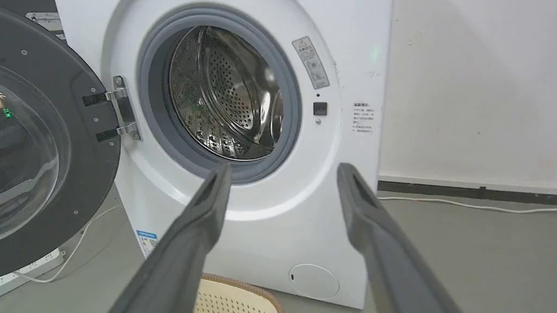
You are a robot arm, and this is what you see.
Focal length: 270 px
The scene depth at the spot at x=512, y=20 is 68.9 cm.
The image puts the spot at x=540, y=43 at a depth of 69.2 cm.
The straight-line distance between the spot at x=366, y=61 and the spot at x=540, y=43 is 70.1 cm.
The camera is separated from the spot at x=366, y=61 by 36.3 cm.
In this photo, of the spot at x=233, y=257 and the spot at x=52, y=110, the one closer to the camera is the spot at x=52, y=110.
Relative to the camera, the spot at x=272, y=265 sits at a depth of 60.4 cm.
